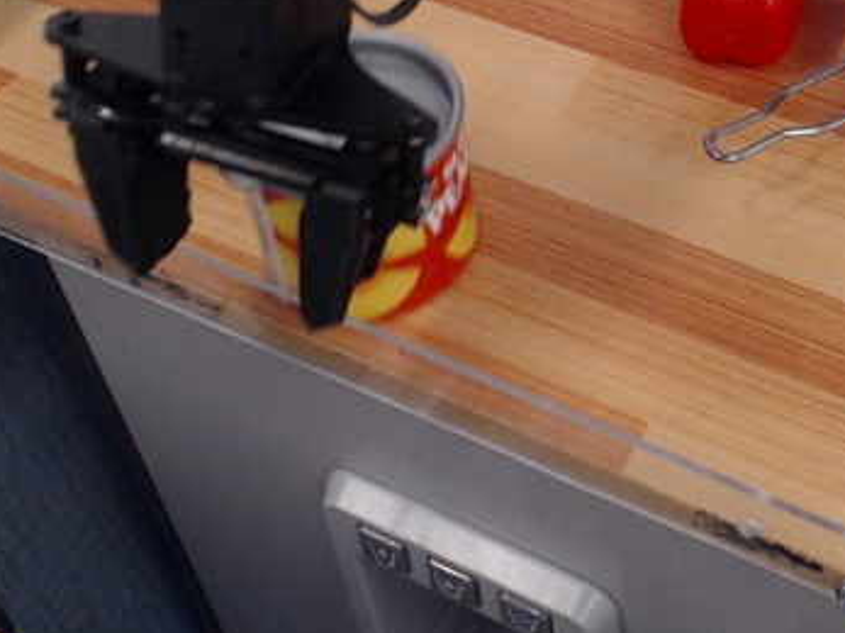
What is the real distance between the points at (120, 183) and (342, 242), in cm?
6.1
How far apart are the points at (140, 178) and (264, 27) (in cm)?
7.1
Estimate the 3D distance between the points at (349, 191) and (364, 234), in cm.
1.3
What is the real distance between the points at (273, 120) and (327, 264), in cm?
4.0
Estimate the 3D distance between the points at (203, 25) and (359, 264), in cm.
6.9
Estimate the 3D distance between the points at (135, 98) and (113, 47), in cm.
1.7
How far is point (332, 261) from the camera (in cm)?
36.0
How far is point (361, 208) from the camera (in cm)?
34.9
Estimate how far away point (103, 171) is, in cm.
36.8
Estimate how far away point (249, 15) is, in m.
0.330
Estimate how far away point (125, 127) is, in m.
0.363
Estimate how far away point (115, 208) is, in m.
0.375
